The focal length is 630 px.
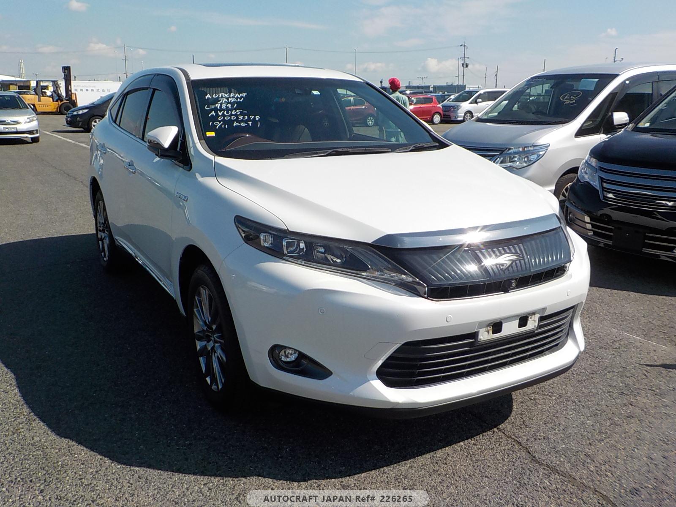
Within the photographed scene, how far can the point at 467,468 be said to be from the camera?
271cm

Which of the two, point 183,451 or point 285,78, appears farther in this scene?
point 285,78

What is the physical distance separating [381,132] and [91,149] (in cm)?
296

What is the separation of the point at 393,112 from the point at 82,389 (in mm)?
2631

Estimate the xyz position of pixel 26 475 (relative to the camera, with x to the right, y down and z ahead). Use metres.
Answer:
(-1.30, 0.93, 2.63)

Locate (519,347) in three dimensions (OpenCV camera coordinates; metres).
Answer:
(0.79, 0.41, 2.74)

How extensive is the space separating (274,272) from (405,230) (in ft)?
1.85

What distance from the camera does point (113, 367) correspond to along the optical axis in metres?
3.65

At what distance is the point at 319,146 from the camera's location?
3.67 metres

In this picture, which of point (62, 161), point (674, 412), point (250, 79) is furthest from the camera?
point (62, 161)

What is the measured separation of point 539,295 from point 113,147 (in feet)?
11.4

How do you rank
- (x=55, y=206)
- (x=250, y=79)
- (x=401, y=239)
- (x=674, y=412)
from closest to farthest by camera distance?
(x=401, y=239) → (x=674, y=412) → (x=250, y=79) → (x=55, y=206)

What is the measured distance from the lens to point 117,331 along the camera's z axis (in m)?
4.19

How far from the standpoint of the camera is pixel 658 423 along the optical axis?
3.06m

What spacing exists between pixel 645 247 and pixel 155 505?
14.1ft

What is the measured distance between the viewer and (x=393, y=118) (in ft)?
14.0

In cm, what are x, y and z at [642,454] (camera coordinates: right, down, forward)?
(136, 90, 281)

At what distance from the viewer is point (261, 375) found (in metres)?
2.69

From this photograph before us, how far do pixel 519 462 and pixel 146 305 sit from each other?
2982mm

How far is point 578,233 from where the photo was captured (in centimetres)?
575

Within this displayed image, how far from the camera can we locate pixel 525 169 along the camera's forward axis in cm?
679

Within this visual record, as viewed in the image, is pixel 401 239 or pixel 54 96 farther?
pixel 54 96
